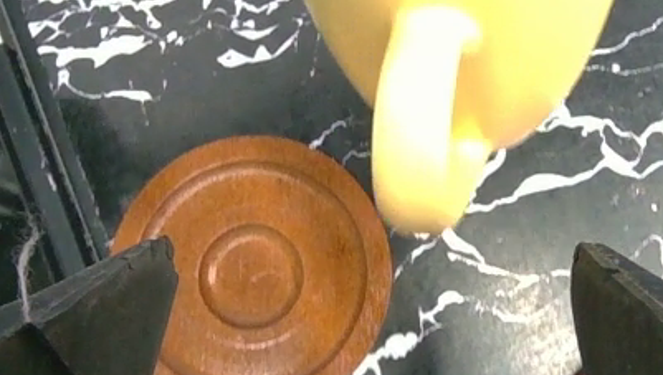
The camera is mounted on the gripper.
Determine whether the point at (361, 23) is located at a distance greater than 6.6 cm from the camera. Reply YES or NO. YES
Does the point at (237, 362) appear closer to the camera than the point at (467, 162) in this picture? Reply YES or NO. NO
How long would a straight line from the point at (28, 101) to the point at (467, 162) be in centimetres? It comes to 23.1 cm.
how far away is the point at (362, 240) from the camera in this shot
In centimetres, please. 27.8 cm from the camera.
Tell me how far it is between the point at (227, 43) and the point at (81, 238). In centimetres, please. Roughly 10.1 cm.
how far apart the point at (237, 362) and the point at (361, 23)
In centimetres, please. Looks like 17.1 cm.
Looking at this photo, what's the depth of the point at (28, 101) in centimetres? About 31.7 cm.
